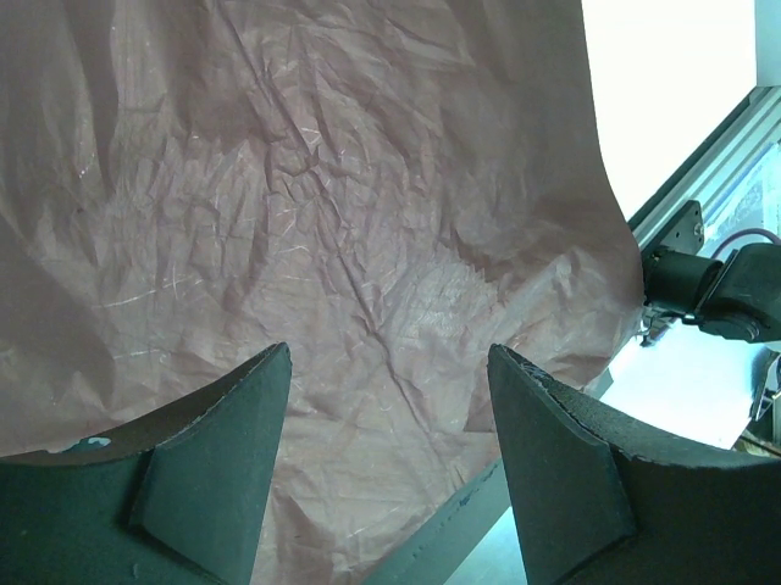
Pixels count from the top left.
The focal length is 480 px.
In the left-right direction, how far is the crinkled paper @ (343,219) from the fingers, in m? Looks like 0.03 metres to the left.
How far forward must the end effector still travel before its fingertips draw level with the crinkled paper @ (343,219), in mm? It's 152 millimetres.
